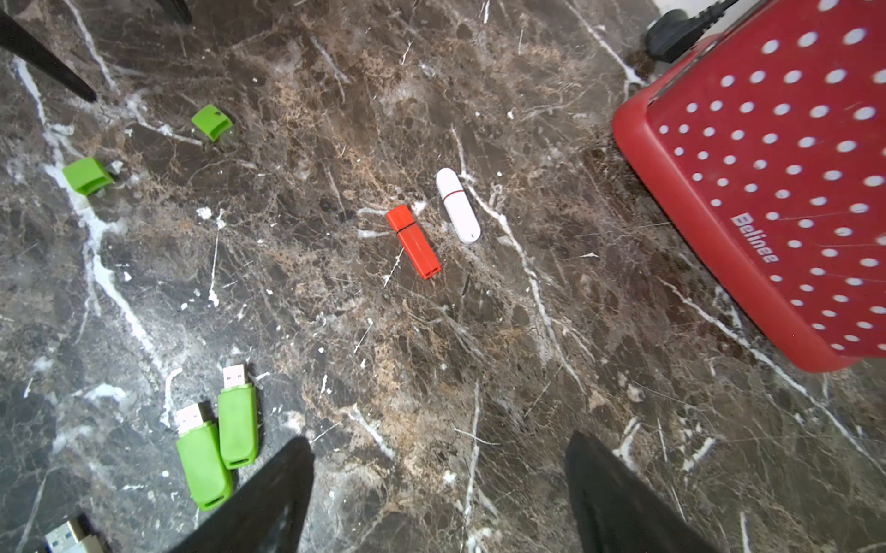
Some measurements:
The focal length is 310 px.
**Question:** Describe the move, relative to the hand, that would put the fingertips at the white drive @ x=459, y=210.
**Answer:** 1.2 centimetres right, then 2.2 centimetres up, then 17.6 centimetres forward

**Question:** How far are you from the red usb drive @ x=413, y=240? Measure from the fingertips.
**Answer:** 15.7 centimetres

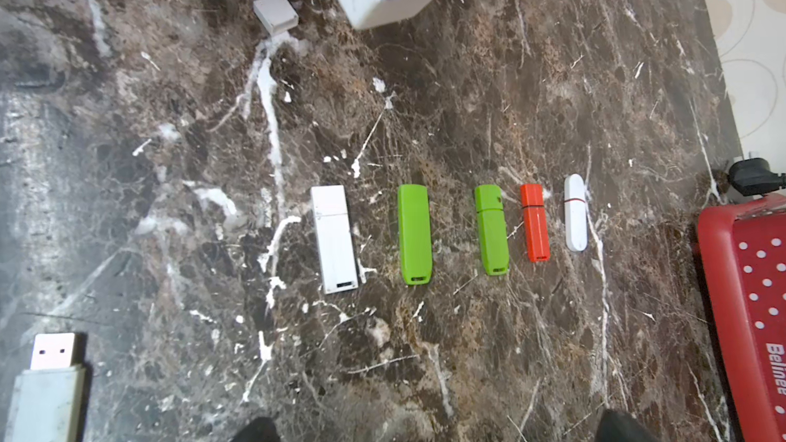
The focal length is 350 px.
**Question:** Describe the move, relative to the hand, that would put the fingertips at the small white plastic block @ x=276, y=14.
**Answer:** 9.8 centimetres left, then 10.2 centimetres up, then 17.1 centimetres forward

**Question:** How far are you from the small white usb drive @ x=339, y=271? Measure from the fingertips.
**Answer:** 11.8 centimetres

